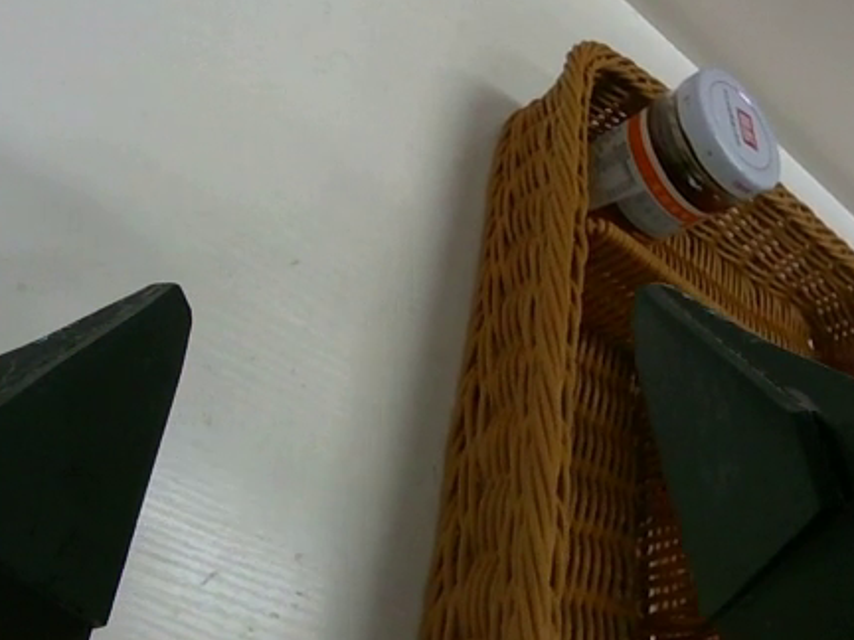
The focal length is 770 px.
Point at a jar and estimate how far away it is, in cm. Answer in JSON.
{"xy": [696, 155], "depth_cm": 32.7}
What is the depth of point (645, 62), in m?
0.563
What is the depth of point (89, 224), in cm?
24.3
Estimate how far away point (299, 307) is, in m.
0.279
